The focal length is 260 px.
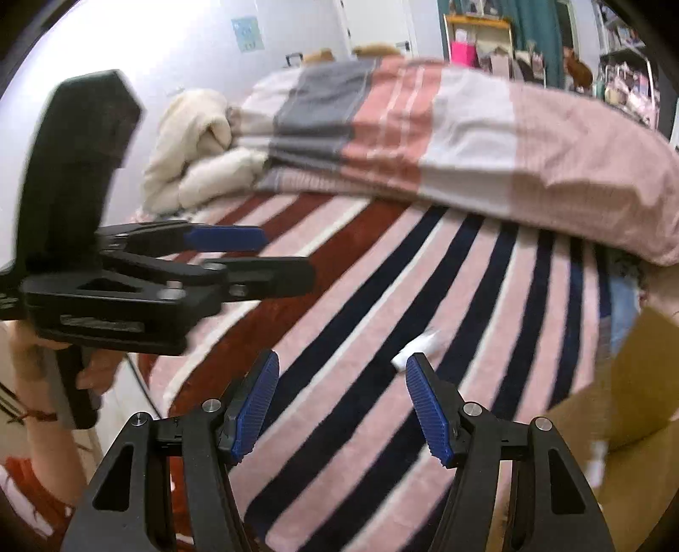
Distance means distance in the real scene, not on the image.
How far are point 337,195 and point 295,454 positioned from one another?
0.464 metres

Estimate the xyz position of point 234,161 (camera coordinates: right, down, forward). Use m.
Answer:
(-0.247, -0.300, 0.524)

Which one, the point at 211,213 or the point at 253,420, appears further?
the point at 211,213

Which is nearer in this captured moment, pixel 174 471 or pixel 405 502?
pixel 405 502

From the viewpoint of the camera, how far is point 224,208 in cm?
56.4

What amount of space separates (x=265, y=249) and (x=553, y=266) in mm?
477

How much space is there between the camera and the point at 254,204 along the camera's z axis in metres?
0.546

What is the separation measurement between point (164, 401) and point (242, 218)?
1.271 feet

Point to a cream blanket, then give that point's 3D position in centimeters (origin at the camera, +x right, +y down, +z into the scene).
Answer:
(199, 148), at (-37.9, -38.1, 55.7)

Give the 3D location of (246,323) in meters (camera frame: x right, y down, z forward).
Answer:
(-0.123, 0.046, 0.331)

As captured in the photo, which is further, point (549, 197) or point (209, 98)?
point (209, 98)

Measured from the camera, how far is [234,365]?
29.1 cm

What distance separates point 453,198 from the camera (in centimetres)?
39.5

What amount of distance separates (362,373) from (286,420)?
0.310ft

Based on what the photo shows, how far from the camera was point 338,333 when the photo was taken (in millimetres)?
303

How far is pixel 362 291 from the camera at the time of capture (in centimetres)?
34.0

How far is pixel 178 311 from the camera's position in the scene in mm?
78

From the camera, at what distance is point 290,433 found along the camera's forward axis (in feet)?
0.760
